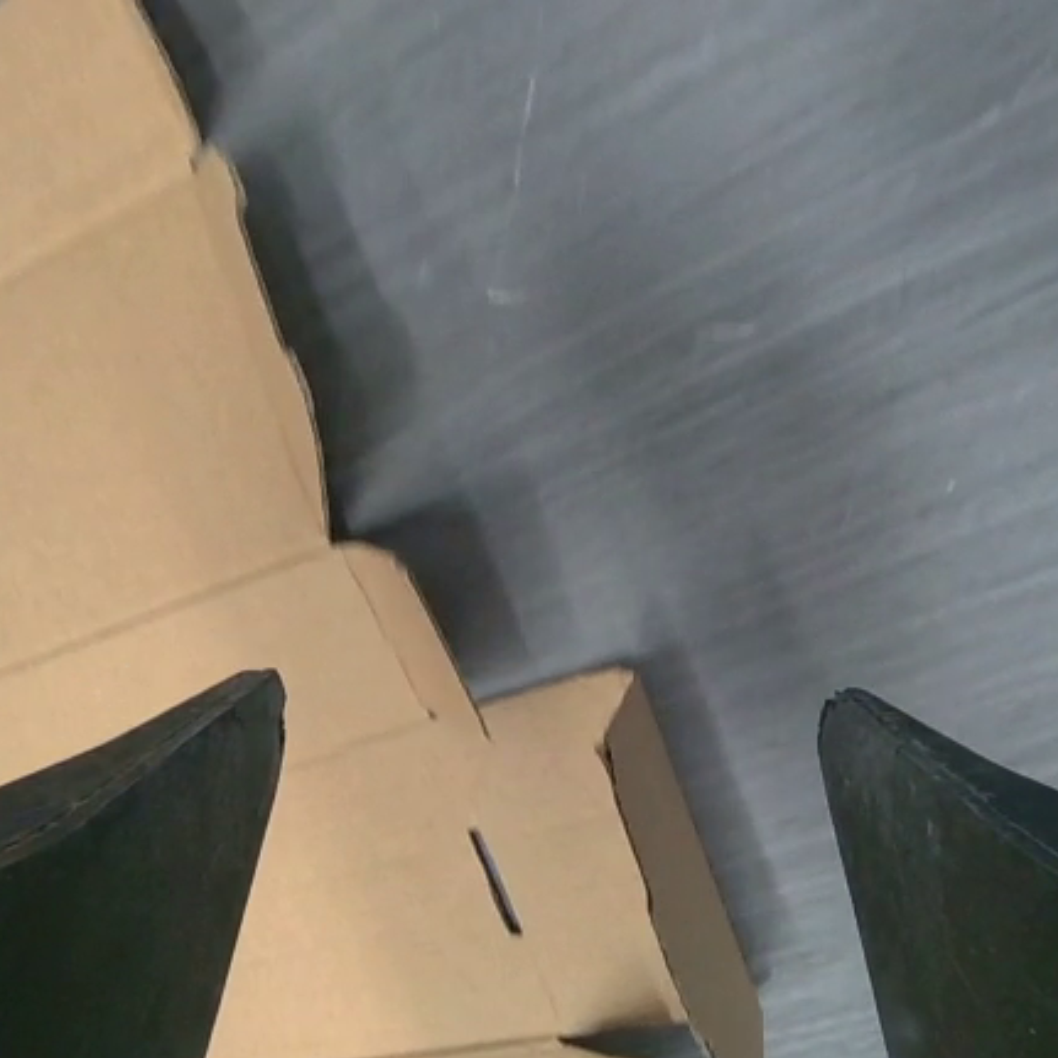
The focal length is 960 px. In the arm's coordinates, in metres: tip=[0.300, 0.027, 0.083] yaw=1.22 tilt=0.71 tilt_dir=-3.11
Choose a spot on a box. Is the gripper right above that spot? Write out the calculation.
Box: pixel (52, 504)
Where the gripper would land: (649, 601)
Gap right in the image ≈ -0.160 m
Gap up in the image ≈ 0.016 m
Image right, in the arm's axes = (cos(yaw), sin(yaw)) = (cos(1.22), sin(1.22)) = (0.344, 0.939)
Image up, in the arm's axes = (-sin(yaw), cos(yaw)) = (-0.939, 0.344)
Move = gap right × image right + gap up × image up = -0.160 × (0.344, 0.939) + 0.016 × (-0.939, 0.344) = (-0.070, -0.145) m
Target = tip + move = (0.300, 0.027) + (-0.070, -0.145) = (0.230, -0.118) m
Distance to move = √((-0.070)² + (-0.145)²) = 0.161 m
Lined up (within 0.02 m)? 0.161 ≥ 0.02, so no
